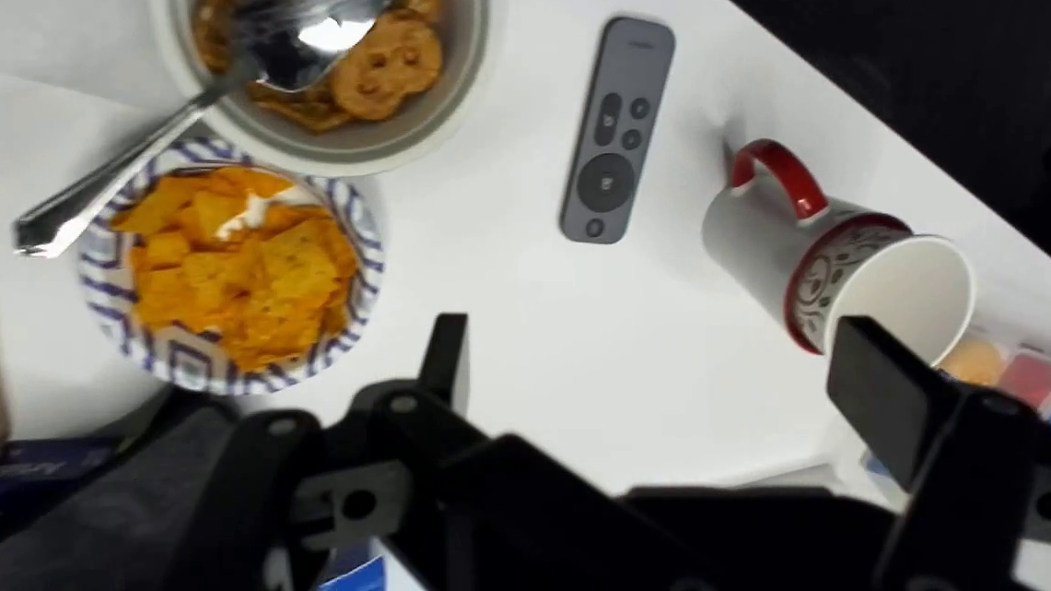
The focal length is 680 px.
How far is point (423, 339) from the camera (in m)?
0.447
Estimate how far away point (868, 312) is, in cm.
38.0
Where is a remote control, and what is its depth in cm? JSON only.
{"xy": [635, 57], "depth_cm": 40.5}
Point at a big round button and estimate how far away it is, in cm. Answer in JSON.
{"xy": [606, 174], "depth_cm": 43.1}
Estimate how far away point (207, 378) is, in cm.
38.0
